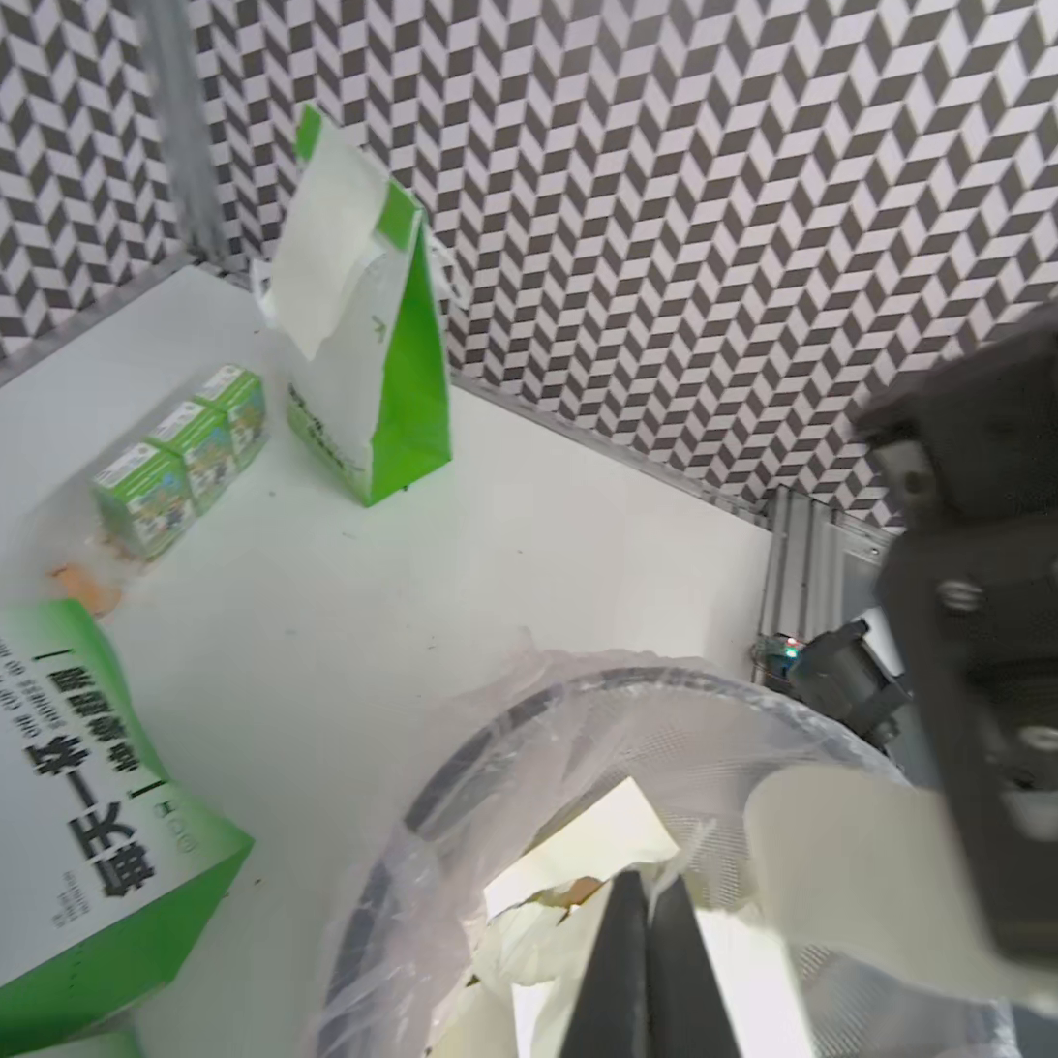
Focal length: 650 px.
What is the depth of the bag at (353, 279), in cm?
47.6
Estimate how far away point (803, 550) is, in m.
0.718
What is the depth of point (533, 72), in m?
0.548
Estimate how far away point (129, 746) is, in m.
0.327
